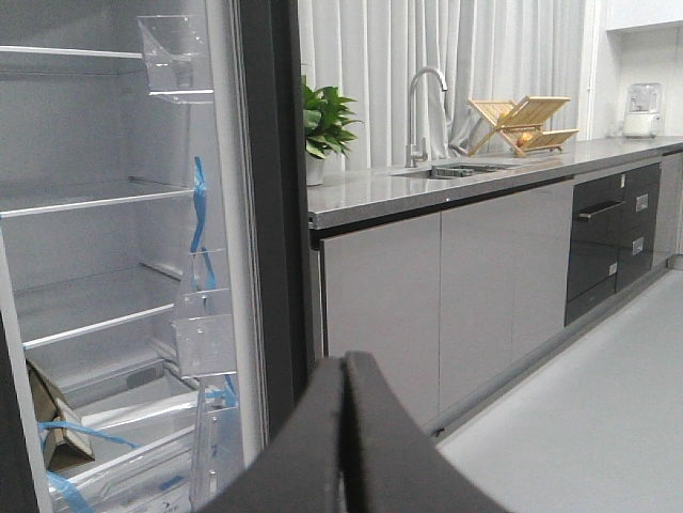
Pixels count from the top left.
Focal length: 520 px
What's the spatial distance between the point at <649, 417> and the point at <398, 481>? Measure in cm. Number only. 215.6
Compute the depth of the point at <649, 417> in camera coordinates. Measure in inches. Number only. 73.0
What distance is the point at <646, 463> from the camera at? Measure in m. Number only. 1.624
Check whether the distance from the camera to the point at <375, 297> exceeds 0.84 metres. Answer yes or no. Yes
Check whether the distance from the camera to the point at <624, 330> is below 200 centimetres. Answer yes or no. No
